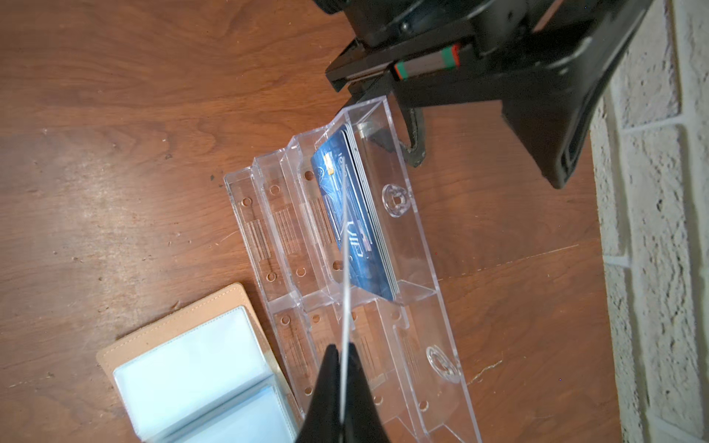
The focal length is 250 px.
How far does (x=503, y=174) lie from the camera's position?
255mm

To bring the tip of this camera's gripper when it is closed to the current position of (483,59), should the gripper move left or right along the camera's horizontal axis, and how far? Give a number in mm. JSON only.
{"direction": "right", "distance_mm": 52}

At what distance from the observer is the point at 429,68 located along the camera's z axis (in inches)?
4.23

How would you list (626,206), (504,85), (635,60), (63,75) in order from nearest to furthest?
1. (504,85)
2. (63,75)
3. (635,60)
4. (626,206)

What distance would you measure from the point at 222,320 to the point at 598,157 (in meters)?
0.407

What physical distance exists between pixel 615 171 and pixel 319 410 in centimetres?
36.5

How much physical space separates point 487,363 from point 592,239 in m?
0.183

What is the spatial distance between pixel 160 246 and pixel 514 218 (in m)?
0.327

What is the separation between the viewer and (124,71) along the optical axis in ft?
0.603

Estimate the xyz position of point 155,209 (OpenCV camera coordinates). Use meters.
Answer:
(-0.142, -0.006, 0.189)

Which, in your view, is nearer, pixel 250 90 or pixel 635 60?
pixel 250 90

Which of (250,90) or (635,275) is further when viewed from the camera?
(635,275)

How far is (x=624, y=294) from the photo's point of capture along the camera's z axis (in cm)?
27.4

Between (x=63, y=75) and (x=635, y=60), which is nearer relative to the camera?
(x=63, y=75)

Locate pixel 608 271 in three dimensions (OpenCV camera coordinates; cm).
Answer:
(30.4, 5.8, 28.3)

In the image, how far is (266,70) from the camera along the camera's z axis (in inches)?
8.03

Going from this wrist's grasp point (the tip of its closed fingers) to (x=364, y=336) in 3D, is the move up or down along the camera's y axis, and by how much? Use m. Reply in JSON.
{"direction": "down", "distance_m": 0.050}

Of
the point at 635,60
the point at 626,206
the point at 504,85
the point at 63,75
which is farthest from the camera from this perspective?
the point at 626,206

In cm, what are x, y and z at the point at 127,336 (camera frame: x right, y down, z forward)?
(-15.5, 8.1, 18.0)

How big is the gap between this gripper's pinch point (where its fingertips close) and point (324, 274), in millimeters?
122

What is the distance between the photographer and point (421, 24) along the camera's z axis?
0.098 metres

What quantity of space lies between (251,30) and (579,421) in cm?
50.9

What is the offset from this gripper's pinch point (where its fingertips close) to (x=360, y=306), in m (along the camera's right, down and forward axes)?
(0.016, 0.024, 0.128)

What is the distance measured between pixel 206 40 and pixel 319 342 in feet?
0.814

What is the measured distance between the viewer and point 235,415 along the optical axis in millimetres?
178

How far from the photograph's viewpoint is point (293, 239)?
211 mm

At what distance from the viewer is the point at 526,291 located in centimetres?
26.6
